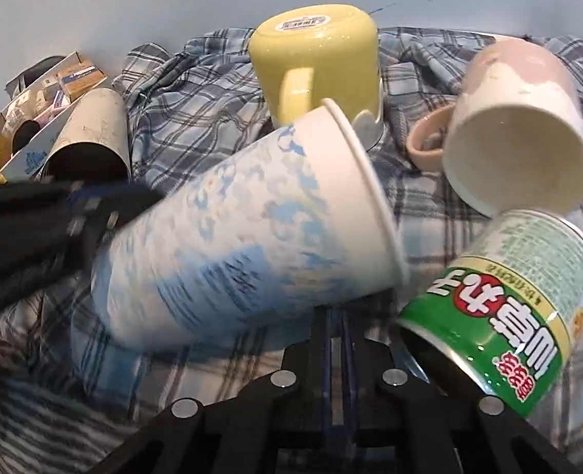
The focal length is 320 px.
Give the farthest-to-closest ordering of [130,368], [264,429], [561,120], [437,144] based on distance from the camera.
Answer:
[437,144], [130,368], [561,120], [264,429]

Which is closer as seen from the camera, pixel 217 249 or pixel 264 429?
pixel 264 429

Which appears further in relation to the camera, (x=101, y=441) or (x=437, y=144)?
(x=437, y=144)

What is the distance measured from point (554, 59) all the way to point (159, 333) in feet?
0.832

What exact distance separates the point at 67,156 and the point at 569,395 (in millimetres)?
384

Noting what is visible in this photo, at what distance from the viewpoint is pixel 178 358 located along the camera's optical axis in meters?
0.162

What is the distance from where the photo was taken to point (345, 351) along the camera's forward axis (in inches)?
3.67

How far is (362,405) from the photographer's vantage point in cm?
7.1

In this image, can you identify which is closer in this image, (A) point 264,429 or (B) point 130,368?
(A) point 264,429

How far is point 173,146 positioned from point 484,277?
28.3cm

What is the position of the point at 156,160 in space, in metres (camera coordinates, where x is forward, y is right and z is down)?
(0.277, -0.131, -0.072)

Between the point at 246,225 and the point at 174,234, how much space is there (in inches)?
1.19

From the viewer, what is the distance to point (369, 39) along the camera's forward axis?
0.471 ft

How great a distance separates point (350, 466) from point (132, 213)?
0.516 ft

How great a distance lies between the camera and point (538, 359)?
6.9 cm

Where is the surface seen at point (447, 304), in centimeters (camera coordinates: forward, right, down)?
(8.9, 4.8, 2.2)

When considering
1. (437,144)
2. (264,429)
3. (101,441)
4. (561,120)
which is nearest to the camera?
(264,429)

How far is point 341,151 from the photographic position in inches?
3.81

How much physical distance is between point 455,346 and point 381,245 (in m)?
0.039

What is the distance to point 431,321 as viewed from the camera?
87 mm

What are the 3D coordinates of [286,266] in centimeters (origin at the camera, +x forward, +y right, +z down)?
(10.4, -0.2, 1.0)

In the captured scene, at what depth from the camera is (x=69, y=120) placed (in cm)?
23.0

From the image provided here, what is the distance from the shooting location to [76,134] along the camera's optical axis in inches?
7.74
